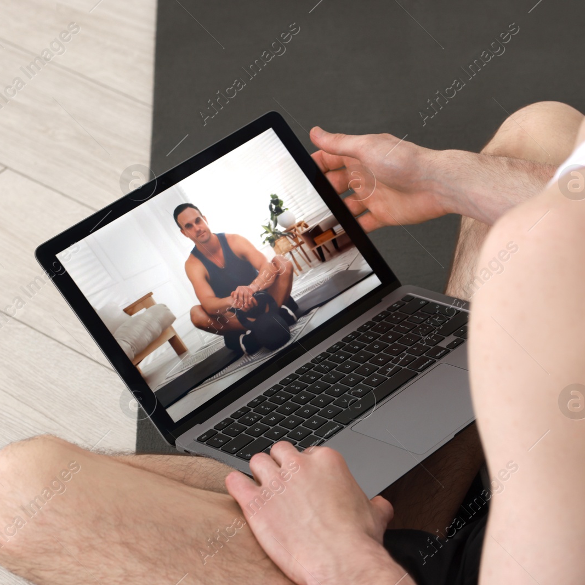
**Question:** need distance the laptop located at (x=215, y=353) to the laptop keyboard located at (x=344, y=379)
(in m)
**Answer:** approx 0.129 m

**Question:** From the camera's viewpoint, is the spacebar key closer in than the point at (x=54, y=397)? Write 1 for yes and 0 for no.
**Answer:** 1

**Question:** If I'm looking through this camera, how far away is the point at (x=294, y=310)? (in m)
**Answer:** Its depth is about 1.119 m.

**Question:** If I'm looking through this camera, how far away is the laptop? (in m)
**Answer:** I'd say 1.084 m.

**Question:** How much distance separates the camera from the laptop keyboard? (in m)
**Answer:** It's roughly 1.087 m from the lens.

